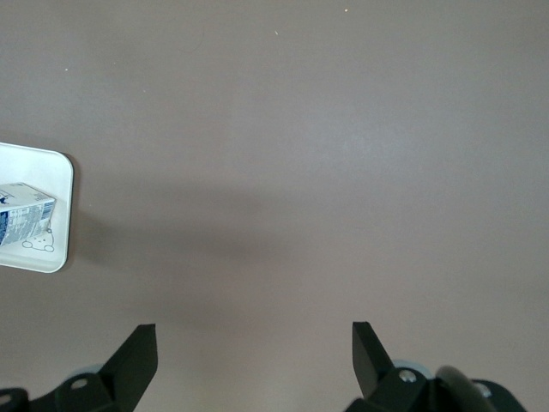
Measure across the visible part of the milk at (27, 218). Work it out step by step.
True span ≈ 9.0 cm
Edge pixels: (27, 185), (27, 237)
Span in the image = 237 - 185 = 52 px
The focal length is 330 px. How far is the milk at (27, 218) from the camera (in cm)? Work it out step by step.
Distance from the camera = focal length × true span / span in the image = 330 × 9.0 / 52 = 57.1 cm
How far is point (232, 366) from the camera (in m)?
0.613
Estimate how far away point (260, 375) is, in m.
0.612
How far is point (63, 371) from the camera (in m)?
0.635
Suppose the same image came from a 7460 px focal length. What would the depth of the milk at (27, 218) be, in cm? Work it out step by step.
Distance from the camera = focal length × true span / span in the image = 7460 × 9.0 / 52 = 1291.2 cm
